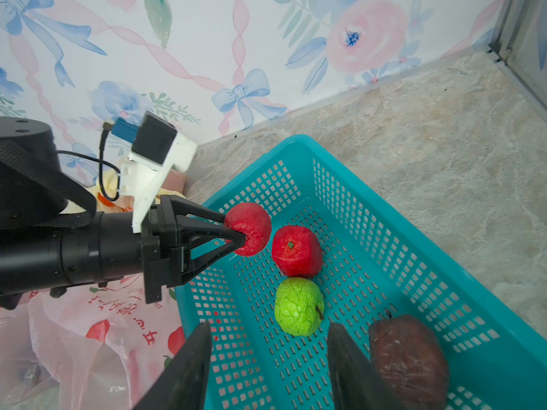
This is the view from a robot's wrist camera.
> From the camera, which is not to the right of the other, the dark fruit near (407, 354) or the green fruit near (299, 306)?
the green fruit
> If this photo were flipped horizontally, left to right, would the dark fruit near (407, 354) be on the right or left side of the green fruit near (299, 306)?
left
